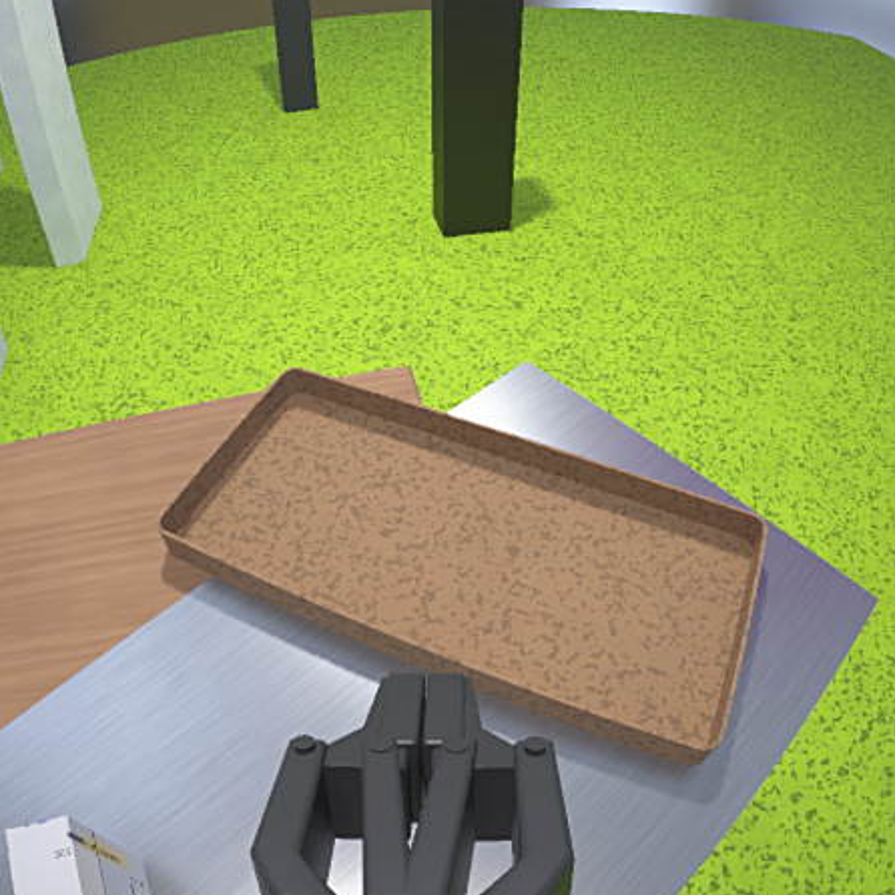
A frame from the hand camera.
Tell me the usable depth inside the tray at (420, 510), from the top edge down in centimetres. 2
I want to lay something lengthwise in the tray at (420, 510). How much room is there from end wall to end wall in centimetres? 26
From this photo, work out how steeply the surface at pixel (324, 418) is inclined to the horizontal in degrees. 0
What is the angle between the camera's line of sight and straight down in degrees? 43
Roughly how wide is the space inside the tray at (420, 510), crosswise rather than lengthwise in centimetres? 12
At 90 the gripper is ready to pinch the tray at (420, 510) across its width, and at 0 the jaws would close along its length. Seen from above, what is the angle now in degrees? 24
